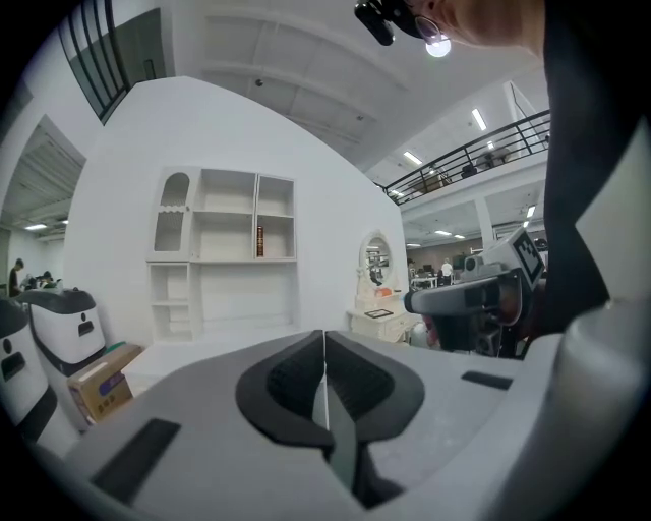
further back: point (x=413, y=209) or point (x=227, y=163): point (x=413, y=209)
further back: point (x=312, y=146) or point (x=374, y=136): point (x=374, y=136)
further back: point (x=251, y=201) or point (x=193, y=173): point (x=251, y=201)
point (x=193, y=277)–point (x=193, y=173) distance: 27 inches
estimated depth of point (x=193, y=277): 32 inches
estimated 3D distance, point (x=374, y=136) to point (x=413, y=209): 112 inches
